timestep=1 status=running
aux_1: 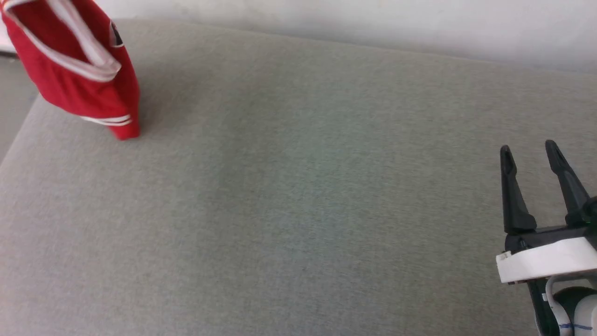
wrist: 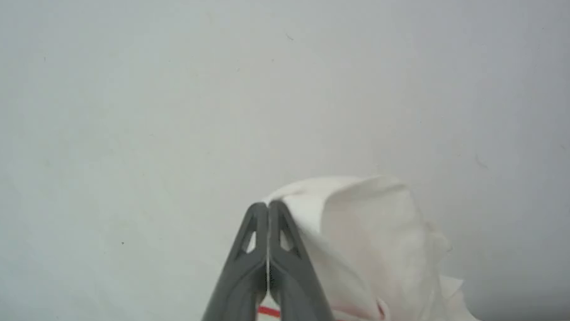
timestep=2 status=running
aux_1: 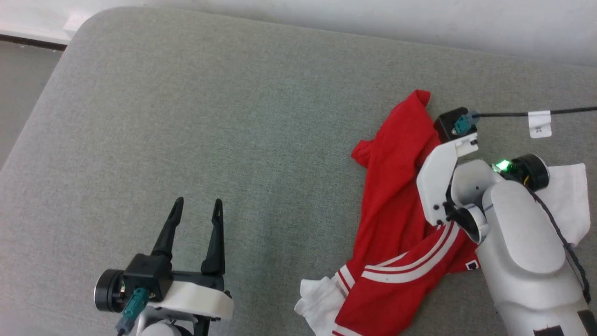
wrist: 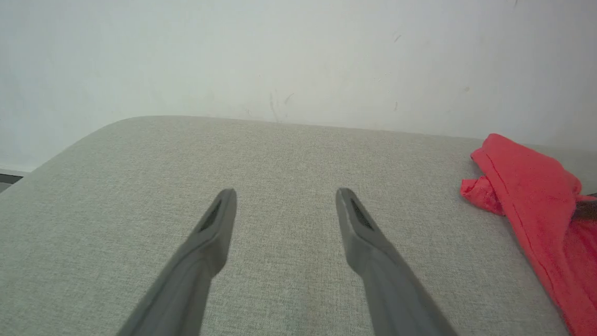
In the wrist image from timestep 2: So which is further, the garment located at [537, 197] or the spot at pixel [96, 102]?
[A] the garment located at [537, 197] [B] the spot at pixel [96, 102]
B
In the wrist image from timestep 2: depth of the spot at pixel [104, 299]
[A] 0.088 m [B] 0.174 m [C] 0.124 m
B
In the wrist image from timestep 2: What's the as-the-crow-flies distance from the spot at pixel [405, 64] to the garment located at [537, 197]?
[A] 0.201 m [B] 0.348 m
B
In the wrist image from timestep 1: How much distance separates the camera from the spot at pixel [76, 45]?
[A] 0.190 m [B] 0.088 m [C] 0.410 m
C
